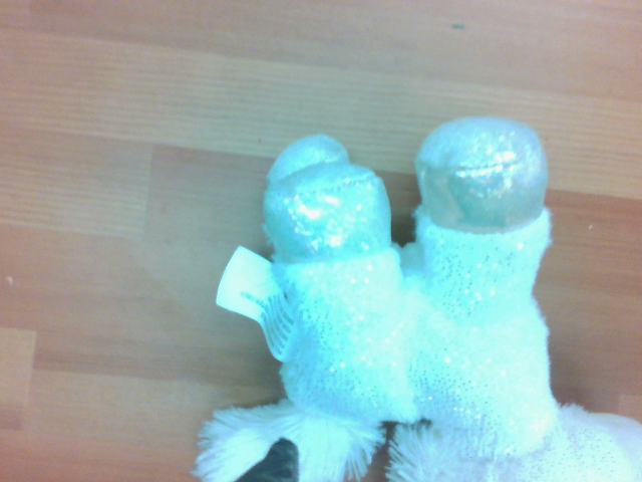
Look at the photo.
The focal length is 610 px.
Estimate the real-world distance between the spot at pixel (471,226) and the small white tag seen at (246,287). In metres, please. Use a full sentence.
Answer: The straight-line distance between the spot at pixel (471,226) and the small white tag seen at (246,287) is 0.084 metres.
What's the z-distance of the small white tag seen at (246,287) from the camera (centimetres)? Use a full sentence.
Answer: The distance between the lens and the small white tag seen at (246,287) is 22.2 centimetres.
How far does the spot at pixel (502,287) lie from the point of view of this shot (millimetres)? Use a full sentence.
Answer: From where the picture was taken, the spot at pixel (502,287) is about 192 millimetres away.
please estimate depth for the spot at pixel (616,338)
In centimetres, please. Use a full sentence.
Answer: In camera coordinates, the spot at pixel (616,338) has a depth of 25.1 centimetres.
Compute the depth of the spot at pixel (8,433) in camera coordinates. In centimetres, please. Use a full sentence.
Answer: The spot at pixel (8,433) has a depth from the camera of 23.8 centimetres.
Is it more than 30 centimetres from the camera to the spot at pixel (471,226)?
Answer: nope
